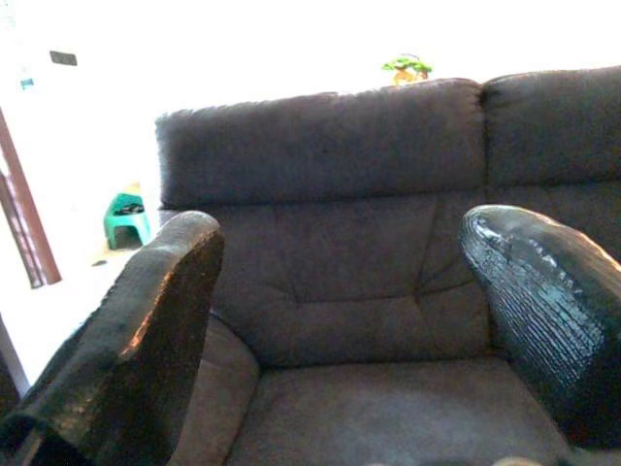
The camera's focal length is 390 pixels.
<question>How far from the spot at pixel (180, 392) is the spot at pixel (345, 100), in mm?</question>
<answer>Approximately 716 millimetres.</answer>
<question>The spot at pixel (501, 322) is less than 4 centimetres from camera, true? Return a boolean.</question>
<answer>False</answer>
